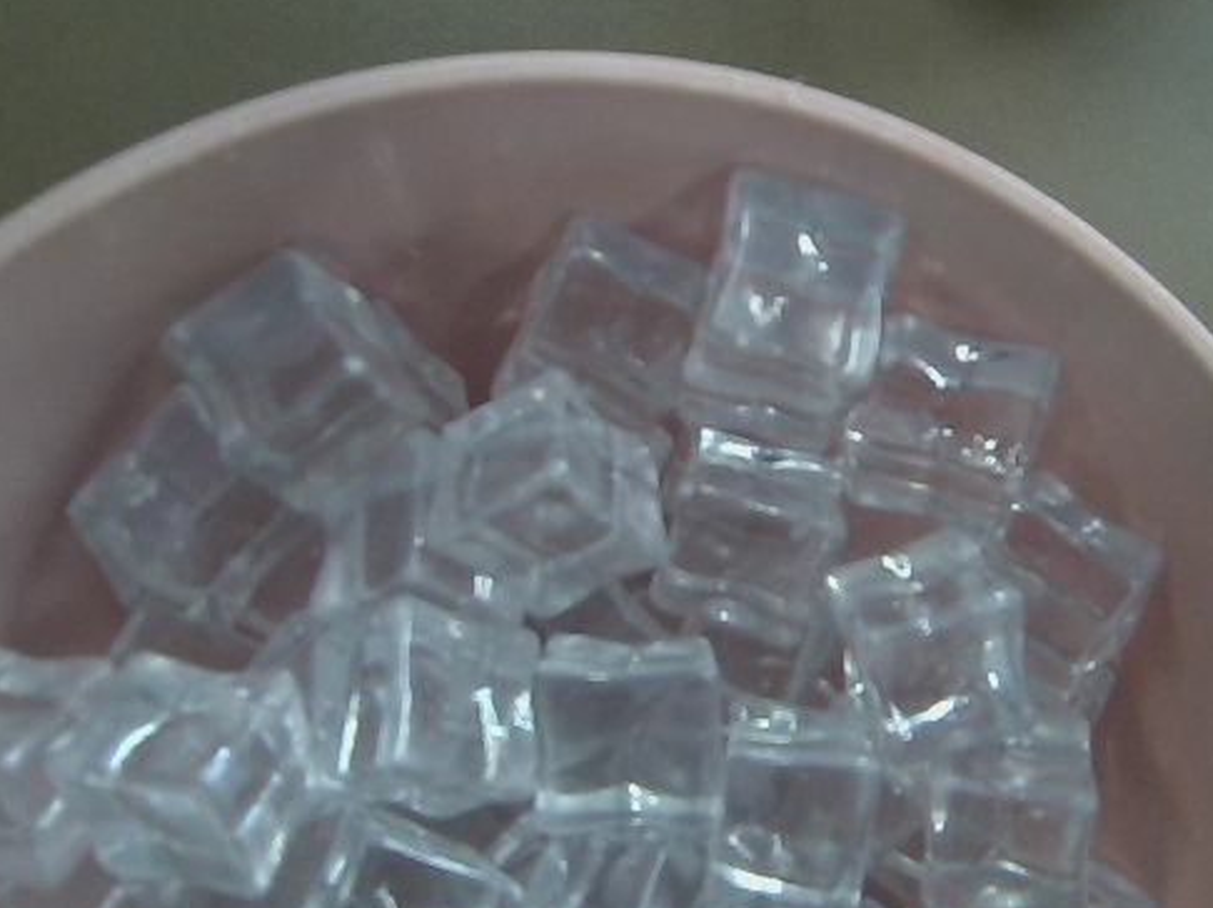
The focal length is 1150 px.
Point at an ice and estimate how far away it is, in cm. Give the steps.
Location: (787, 328)
Endpoints: (760, 439), (824, 190)
Span in the image = √((824 − 760)² + (439 − 190)²) = 257 px
True span ≈ 3.4 cm
Depth = focal length × true span / span in the image = 1150 × 3.4 / 257 = 15.2 cm
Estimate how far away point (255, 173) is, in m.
0.123
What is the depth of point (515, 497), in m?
0.152
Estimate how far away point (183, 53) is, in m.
0.213
